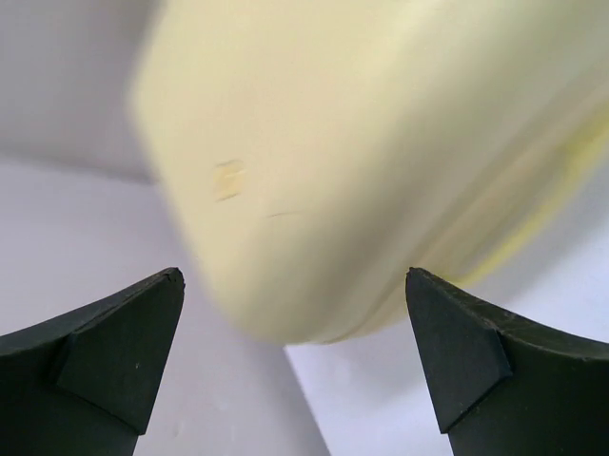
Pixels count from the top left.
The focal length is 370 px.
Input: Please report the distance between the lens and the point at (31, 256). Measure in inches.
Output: 19.7
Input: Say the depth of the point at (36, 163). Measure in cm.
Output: 59.1
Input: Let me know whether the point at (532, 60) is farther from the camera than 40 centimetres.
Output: No
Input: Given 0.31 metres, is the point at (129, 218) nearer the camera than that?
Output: No
